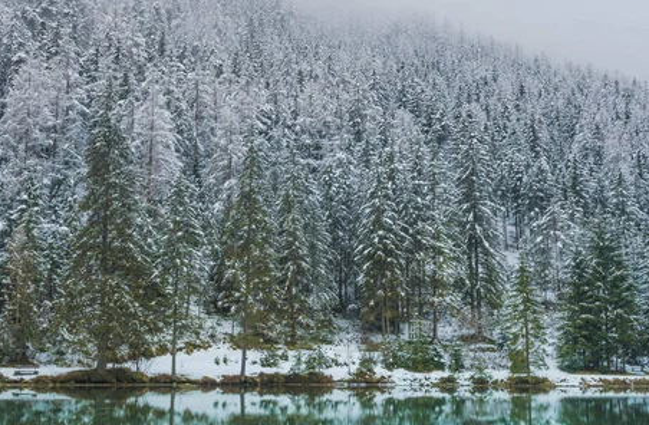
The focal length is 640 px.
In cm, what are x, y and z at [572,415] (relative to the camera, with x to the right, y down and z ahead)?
(1110, 912, 2885)

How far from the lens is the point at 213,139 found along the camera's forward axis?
76.7 metres

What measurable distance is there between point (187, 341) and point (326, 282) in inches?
547

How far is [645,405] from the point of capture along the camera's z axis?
1338 inches

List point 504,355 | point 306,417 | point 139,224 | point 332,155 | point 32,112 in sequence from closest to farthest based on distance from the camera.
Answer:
1. point 306,417
2. point 139,224
3. point 504,355
4. point 32,112
5. point 332,155

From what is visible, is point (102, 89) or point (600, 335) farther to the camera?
point (102, 89)

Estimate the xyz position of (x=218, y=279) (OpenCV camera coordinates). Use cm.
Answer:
(-923, 584, 5540)

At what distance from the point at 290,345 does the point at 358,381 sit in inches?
236

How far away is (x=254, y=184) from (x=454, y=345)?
19.8 metres

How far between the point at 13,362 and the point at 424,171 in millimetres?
47222

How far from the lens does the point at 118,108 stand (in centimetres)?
6783

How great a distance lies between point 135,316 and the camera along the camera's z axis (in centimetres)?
3898

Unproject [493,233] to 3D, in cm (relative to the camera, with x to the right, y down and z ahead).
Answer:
(1541, 192, 5887)

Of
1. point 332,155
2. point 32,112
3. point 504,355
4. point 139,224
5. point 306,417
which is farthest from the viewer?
point 332,155

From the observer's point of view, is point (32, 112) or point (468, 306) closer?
point (468, 306)

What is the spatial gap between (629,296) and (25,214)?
154 feet

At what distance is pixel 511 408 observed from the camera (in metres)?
31.8

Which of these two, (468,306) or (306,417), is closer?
(306,417)

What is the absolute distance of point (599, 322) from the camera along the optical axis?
51.0 meters

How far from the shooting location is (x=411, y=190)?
60.5 meters

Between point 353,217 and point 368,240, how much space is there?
31.8ft

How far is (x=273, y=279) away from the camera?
4417 centimetres

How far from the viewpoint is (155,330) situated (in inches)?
1594
